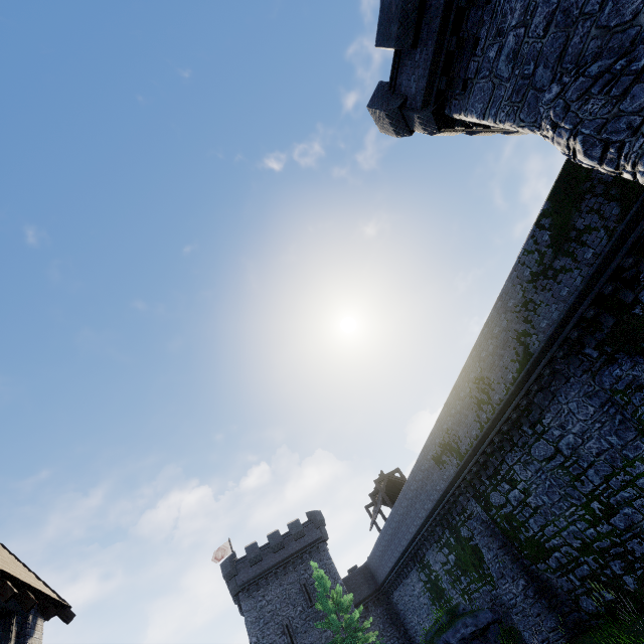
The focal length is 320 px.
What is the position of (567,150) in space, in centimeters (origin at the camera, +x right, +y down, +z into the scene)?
(623, -436, 819)

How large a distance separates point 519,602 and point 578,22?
23.1 metres

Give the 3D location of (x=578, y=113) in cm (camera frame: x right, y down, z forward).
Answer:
(604, -493, 760)

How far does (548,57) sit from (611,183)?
4209 mm

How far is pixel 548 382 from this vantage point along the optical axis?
44.3 feet

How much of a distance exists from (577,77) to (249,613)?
43699mm

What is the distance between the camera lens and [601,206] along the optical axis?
10117 mm

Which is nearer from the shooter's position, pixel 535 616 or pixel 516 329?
pixel 516 329

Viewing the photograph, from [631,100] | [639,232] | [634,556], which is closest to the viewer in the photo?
[631,100]

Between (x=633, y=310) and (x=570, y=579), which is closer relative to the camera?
(x=633, y=310)

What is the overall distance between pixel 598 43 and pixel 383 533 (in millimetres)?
35324

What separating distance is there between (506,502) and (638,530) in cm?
584

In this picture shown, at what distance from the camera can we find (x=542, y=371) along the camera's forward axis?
13203 millimetres

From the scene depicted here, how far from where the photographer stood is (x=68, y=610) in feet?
38.9

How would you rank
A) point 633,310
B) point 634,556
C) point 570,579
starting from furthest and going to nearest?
point 570,579 > point 634,556 > point 633,310

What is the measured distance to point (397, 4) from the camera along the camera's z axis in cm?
1061

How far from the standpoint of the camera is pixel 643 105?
21.5 feet

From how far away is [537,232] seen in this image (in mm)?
11953

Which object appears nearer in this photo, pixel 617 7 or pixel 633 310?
pixel 617 7

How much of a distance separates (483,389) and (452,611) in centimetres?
1398

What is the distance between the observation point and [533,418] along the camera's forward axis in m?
14.5

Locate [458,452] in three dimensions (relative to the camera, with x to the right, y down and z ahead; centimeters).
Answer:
(792, 757, 1870)

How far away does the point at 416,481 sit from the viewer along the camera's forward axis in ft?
76.9
